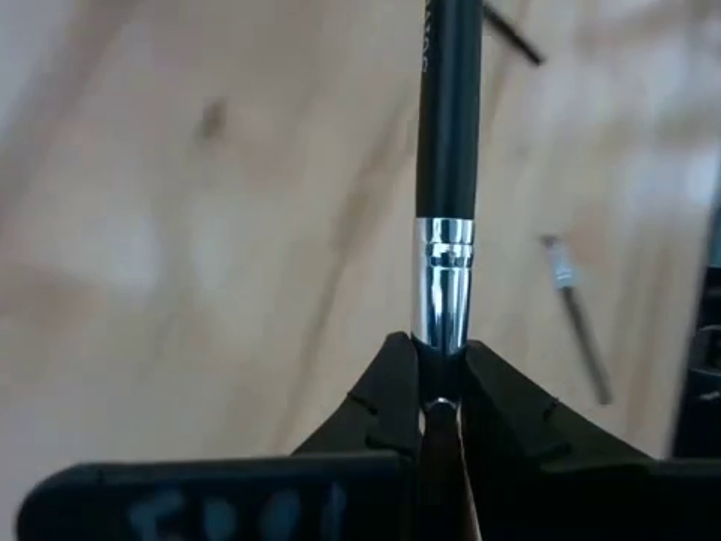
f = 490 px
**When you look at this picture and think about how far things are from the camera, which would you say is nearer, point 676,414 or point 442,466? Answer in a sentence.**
Out of point 676,414 and point 442,466, closest to the camera is point 442,466.

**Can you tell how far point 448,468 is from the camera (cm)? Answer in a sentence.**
The estimated depth of point 448,468 from the camera is 8.5 centimeters.

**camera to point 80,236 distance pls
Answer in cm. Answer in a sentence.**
From the viewpoint of this photo, point 80,236 is 15.4 centimeters away.

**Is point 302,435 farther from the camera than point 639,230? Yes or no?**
No.

